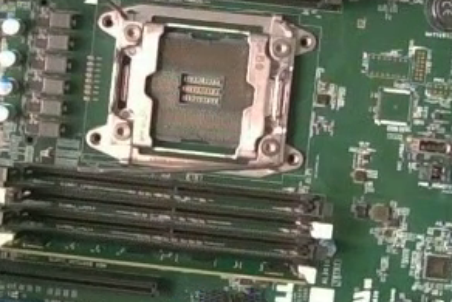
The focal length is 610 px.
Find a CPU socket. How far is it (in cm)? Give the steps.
Position in the image: (200, 93)
Opposite edges: (112, 82), (289, 98)
Size in the image = √((289 − 112)² + (98 − 82)²) = 178 px
Physical size ≈ 8.4 cm
Depth = focal length × physical size ÷ size in the image = 610 × 8.4 ÷ 178 = 28.8 cm
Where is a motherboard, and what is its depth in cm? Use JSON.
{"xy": [152, 101], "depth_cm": 28.8}
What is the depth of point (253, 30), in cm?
28.8
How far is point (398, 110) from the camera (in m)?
0.290
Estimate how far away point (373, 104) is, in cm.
29.0
